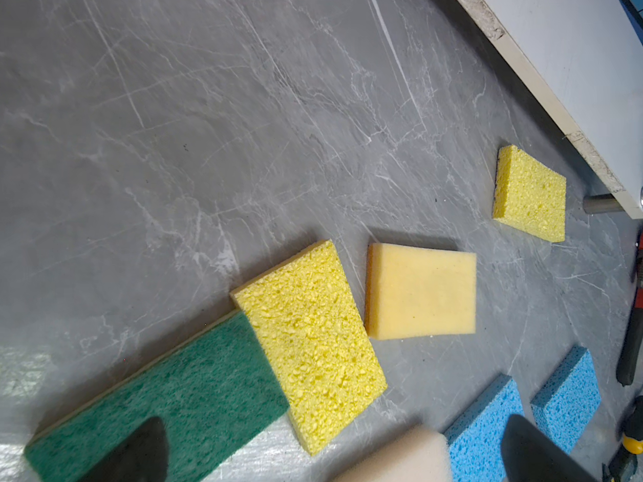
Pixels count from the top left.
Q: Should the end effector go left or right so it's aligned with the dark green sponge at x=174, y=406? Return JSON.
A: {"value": "left"}
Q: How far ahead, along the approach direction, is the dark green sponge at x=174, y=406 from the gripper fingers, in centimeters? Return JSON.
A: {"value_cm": 6.7}
